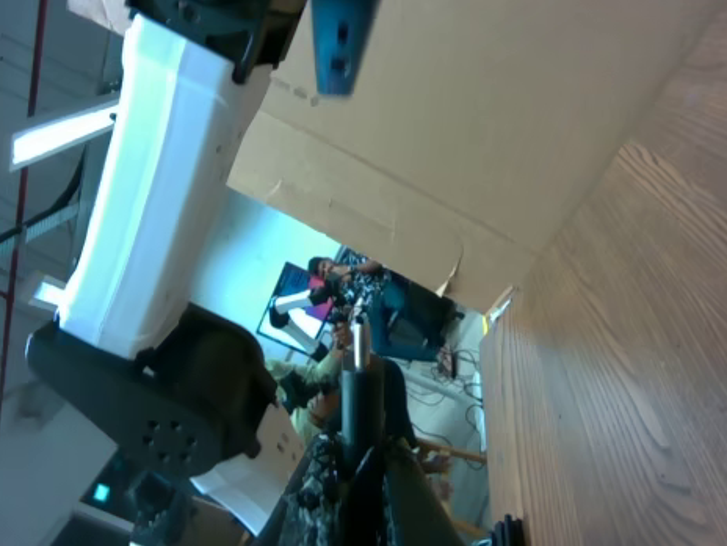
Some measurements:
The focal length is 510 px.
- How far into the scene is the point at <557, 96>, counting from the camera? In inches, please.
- 28.3 inches
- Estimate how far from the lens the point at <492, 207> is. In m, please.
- 0.807 meters
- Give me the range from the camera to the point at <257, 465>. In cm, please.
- 33.0 centimeters
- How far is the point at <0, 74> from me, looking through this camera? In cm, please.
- 313.9 centimeters
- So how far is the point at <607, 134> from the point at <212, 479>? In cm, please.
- 69.1 centimeters
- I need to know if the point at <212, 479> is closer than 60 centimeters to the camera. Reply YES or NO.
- YES
